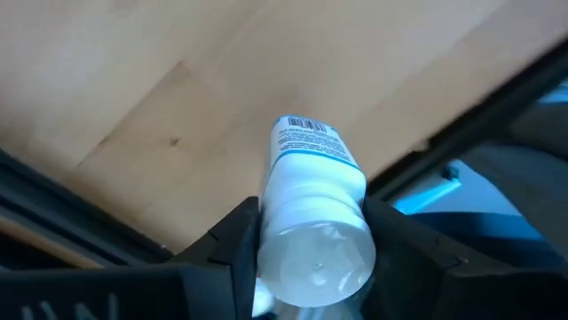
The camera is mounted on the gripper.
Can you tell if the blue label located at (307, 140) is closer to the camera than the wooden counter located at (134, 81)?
Yes.
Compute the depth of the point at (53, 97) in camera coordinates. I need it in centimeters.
Around 15.1 centimeters.
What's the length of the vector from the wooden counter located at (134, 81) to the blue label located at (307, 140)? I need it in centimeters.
Around 10.2 centimeters.
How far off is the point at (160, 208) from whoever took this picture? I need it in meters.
Around 0.198 meters.
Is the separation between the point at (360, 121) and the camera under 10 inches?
Yes.
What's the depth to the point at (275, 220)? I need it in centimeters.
Around 8.8 centimeters.
